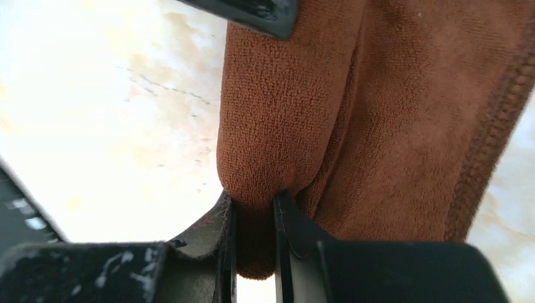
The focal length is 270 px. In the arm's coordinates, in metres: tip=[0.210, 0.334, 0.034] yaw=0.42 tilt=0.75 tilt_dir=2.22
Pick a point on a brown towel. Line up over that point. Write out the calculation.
Brown towel: pixel (284, 114)
Spot straight below the gripper: (268, 181)
Error right in the picture ≈ 0.017 m
Error up in the picture ≈ 0.041 m
Picture right, in the arm's axes = (cos(yaw), sin(yaw)) = (cos(0.42), sin(0.42)) = (0.913, 0.408)
Picture up, in the arm's axes = (-sin(yaw), cos(yaw)) = (-0.408, 0.913)
Move = error right · picture right + error up · picture up = 0.017 · (0.913, 0.408) + 0.041 · (-0.408, 0.913) = (-0.001, 0.044) m
Goal = tip + move = (0.210, 0.334) + (-0.001, 0.044) = (0.209, 0.378) m
Length of the move = √((-0.001)² + 0.044²) = 0.044 m
Lined up before moving (within 0.02 m)? 0.044 ≥ 0.02, so no
